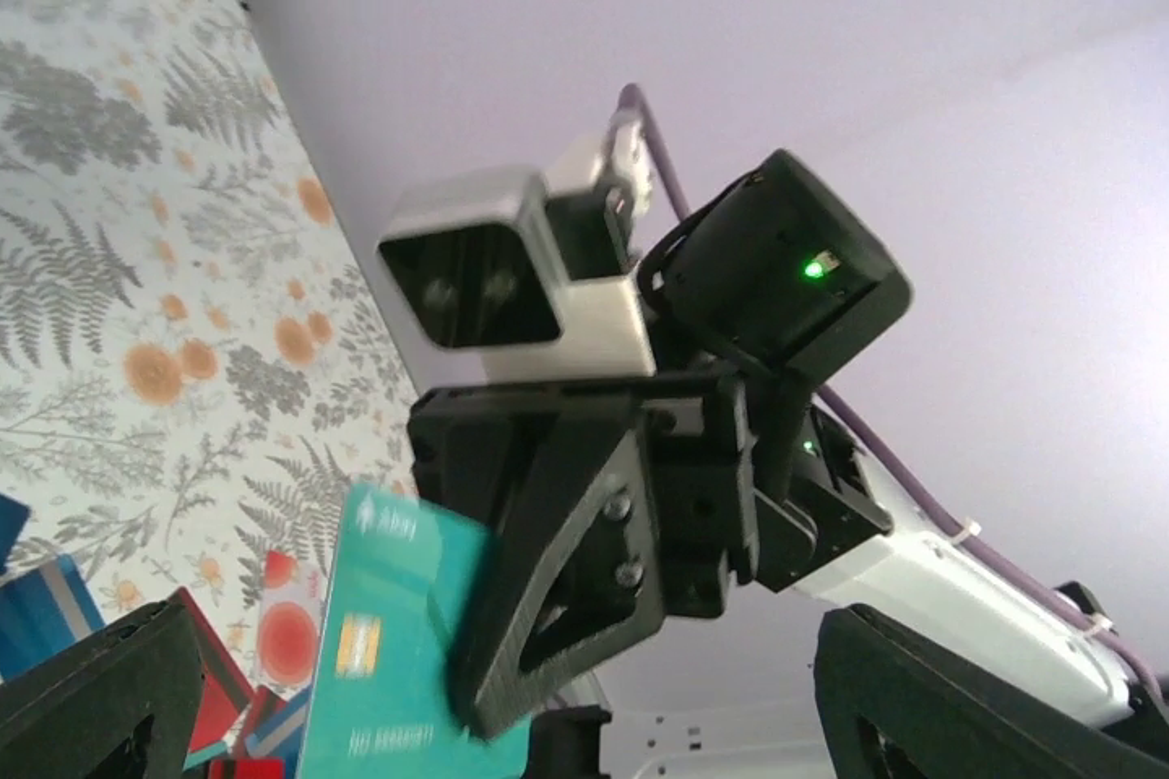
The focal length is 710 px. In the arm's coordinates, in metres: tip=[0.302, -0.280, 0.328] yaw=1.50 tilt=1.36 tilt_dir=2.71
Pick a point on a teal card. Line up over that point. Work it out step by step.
Teal card: pixel (385, 731)
Going straight down, the gripper lands at: (305, 689)
Error right in the picture ≈ 0.023 m
Error up in the picture ≈ -0.001 m
Picture right, in the arm's axes = (cos(yaw), sin(yaw)) = (cos(1.50), sin(1.50)) = (0.071, 0.997)
Picture up, in the arm's axes = (-sin(yaw), cos(yaw)) = (-0.997, 0.071)
Move = error right × picture right + error up × picture up = 0.023 × (0.071, 0.997) + (-0.001) × (-0.997, 0.071) = (0.003, 0.023) m
New position = tip + move = (0.302, -0.280) + (0.003, 0.023) = (0.305, -0.257) m
Distance to move = √(0.003² + 0.023²) = 0.023 m
Lined up before moving (within 0.02 m)? 0.023 ≥ 0.02, so no
